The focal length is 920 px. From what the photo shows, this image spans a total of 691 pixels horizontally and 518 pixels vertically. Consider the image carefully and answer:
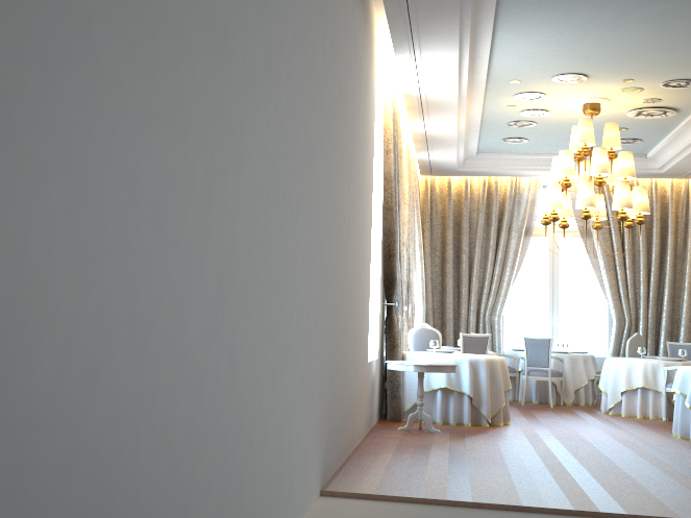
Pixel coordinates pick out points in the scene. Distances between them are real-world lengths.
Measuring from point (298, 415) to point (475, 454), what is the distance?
3764 millimetres

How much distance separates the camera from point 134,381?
8.64 feet

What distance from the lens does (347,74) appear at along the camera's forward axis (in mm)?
7540

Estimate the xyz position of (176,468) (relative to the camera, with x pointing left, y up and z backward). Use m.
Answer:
(0.56, -0.69, -3.07)

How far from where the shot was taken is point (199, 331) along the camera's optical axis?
3.30 m

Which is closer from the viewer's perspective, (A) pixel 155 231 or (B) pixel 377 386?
(A) pixel 155 231

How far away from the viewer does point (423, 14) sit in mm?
8585

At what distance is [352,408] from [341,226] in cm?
202

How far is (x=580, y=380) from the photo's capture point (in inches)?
622

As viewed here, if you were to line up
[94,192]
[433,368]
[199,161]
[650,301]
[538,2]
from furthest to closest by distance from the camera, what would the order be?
[650,301]
[433,368]
[538,2]
[199,161]
[94,192]

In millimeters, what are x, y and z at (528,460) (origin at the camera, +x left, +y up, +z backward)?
(-1661, -1826, -8712)

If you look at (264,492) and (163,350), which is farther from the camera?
(264,492)

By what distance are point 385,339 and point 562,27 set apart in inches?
179

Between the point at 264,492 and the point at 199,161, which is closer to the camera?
the point at 199,161

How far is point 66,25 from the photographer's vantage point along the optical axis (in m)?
2.07

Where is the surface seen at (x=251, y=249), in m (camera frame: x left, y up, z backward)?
(0.42, 0.04, -4.12)

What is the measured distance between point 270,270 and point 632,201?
8595 mm

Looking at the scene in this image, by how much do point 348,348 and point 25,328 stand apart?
6260mm

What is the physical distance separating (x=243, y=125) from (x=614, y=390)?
11539 mm

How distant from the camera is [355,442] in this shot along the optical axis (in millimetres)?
8941

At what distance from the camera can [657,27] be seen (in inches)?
380

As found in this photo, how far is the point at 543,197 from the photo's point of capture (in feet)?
42.2

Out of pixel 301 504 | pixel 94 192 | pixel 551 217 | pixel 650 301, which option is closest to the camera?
pixel 94 192
